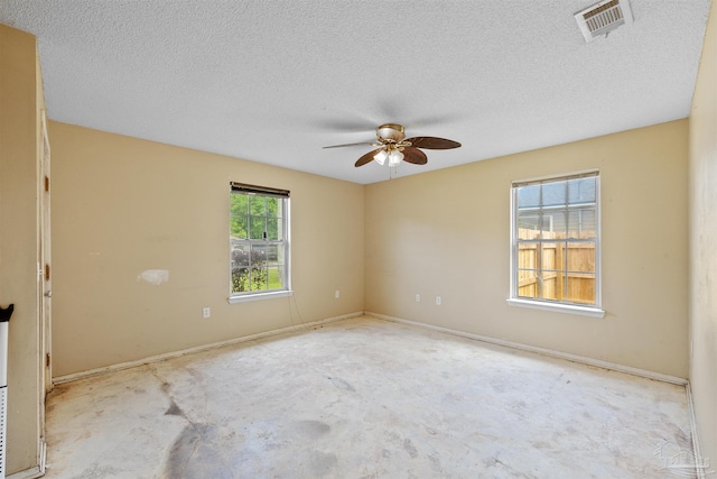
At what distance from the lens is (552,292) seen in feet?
12.1

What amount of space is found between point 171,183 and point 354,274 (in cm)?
306

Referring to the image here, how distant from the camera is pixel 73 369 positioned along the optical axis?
294 centimetres

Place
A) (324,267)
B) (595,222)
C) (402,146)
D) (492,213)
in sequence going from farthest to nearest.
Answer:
(324,267)
(492,213)
(595,222)
(402,146)

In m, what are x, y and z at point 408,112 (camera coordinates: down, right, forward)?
(-1.05, 0.41, 2.69)

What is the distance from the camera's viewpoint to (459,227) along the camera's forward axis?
4.40 meters

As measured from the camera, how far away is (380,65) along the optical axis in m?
2.02

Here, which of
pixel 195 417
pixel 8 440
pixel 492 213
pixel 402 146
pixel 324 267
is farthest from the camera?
pixel 324 267

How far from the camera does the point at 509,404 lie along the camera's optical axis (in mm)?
2502

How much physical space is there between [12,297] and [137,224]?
176 centimetres

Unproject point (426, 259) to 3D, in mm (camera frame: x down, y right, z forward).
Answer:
(297, 1000, 4789)

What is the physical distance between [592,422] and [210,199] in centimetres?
414

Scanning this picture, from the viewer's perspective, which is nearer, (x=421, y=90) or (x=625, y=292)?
(x=421, y=90)

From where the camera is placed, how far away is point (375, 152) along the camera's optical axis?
2971mm

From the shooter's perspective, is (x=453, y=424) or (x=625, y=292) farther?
(x=625, y=292)

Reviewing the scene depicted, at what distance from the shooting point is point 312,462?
6.03 ft

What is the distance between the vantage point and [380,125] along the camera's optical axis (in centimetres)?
292

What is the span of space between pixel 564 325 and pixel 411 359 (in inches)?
66.2

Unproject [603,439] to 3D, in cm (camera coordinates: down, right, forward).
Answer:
(126, 155, 206)

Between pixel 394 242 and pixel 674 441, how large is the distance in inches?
145

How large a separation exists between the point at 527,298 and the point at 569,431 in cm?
192

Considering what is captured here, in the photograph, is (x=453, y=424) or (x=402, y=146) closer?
(x=453, y=424)

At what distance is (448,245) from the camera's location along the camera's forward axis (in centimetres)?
452
